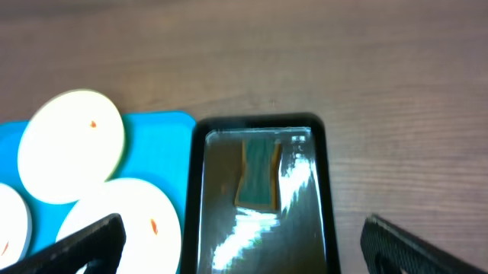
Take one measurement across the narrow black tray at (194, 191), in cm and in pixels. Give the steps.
Physical span: about 20.3 cm
Edge pixels: (187, 193), (331, 193)
Span in the image = 331 - 187 = 144 px
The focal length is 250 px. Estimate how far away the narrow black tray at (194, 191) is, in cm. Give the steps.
Distance from the camera = focal length * physical span / span in the image = 250 * 20.3 / 144 = 35.2 cm
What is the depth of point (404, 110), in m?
0.379
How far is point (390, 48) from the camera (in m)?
0.432
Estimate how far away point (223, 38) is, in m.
0.503
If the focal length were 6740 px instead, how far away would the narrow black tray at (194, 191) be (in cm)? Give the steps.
Distance from the camera = focal length * physical span / span in the image = 6740 * 20.3 / 144 = 950.2 cm
